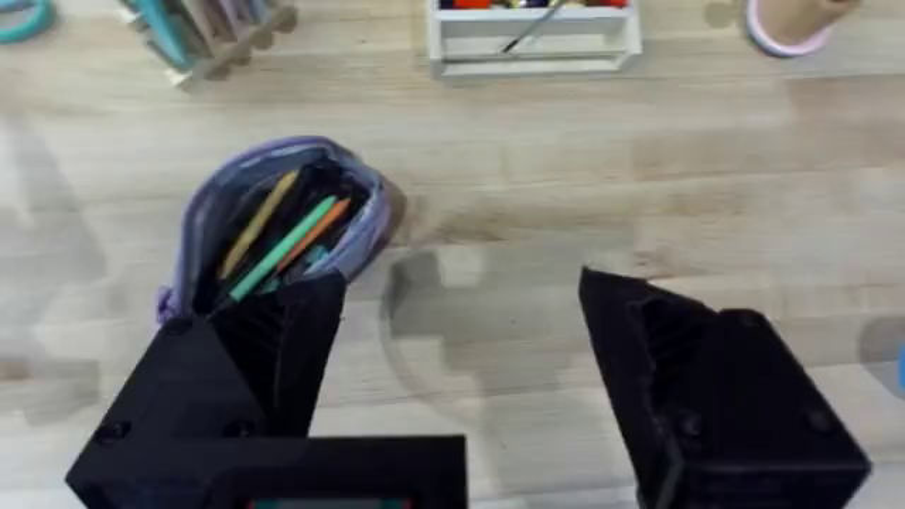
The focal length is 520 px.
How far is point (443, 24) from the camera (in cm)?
44.6
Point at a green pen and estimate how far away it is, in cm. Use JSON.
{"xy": [269, 262], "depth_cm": 40.7}
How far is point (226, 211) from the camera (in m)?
0.393
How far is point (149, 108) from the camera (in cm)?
45.9
